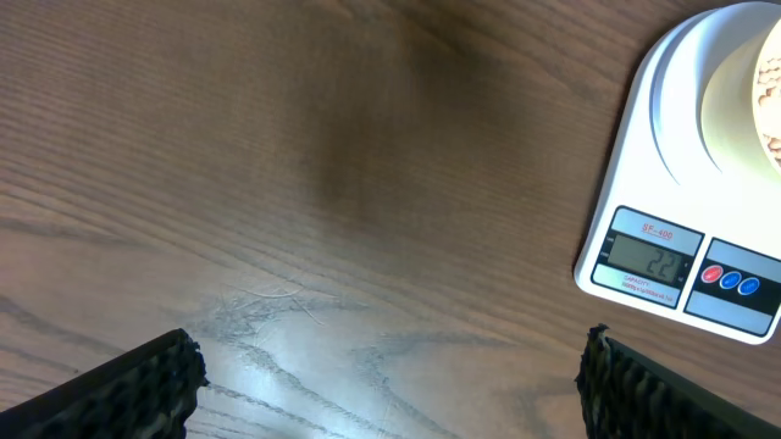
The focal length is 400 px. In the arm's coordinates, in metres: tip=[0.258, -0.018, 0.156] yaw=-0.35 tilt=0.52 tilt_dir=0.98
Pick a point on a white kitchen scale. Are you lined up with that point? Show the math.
White kitchen scale: pixel (681, 254)
Where the gripper would land: (358, 282)
Gap right in the picture ≈ 0.216 m
Gap up in the picture ≈ 0.019 m
Picture right, in the arm's axes = (cos(yaw), sin(yaw)) = (cos(-0.35), sin(-0.35)) = (0.939, -0.343)
Picture up, in the arm's axes = (-sin(yaw), cos(yaw)) = (0.343, 0.939)
Move = gap right · picture right + gap up · picture up = 0.216 · (0.939, -0.343) + 0.019 · (0.343, 0.939) = (0.209, -0.056) m
Goal = tip + move = (0.258, -0.018) + (0.209, -0.056) = (0.467, -0.074) m
Length of the move = √(0.209² + (-0.056)²) = 0.216 m
Lined up (within 0.02 m)? 0.216 ≥ 0.02, so no
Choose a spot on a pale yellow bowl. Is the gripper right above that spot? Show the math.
Pale yellow bowl: pixel (745, 159)
Where the gripper would land: (358, 282)
Gap right in the picture ≈ 0.221 m
Gap up in the picture ≈ 0.076 m
Picture right, in the arm's axes = (cos(yaw), sin(yaw)) = (cos(-0.35), sin(-0.35)) = (0.939, -0.343)
Picture up, in the arm's axes = (-sin(yaw), cos(yaw)) = (0.343, 0.939)
Move = gap right · picture right + gap up · picture up = 0.221 · (0.939, -0.343) + 0.076 · (0.343, 0.939) = (0.234, -0.004) m
Goal = tip + move = (0.258, -0.018) + (0.234, -0.004) = (0.492, -0.022) m
Length of the move = √(0.234² + (-0.004)²) = 0.234 m
Lined up (within 0.02 m)? 0.234 ≥ 0.02, so no
